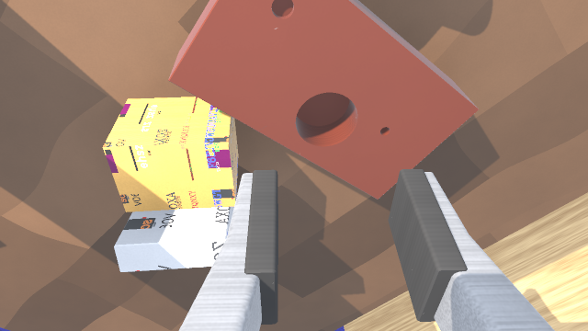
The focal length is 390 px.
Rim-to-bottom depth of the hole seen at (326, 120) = 1.9 centimetres
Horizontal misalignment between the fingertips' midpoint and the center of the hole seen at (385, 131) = 4.3 centimetres
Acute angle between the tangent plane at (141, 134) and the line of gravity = 0 degrees
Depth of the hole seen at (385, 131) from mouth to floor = 0.6 centimetres
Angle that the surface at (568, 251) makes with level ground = 90 degrees
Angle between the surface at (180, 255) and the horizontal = 13 degrees
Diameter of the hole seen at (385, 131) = 0.5 centimetres
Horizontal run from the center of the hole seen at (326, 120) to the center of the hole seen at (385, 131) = 3.0 centimetres
